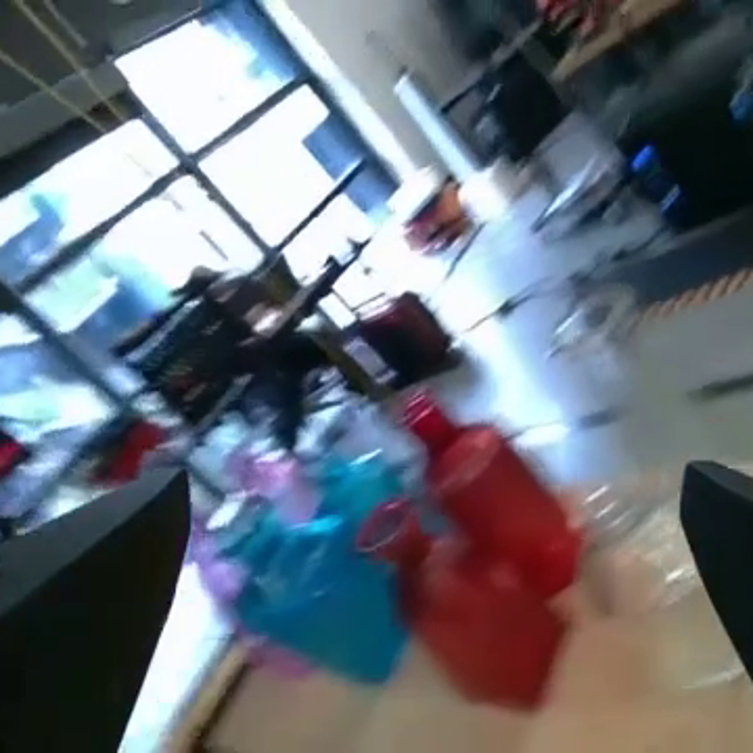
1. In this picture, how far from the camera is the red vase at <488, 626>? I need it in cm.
I'd say 31.9cm.
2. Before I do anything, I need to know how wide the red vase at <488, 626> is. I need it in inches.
That'd be about 2.1in.
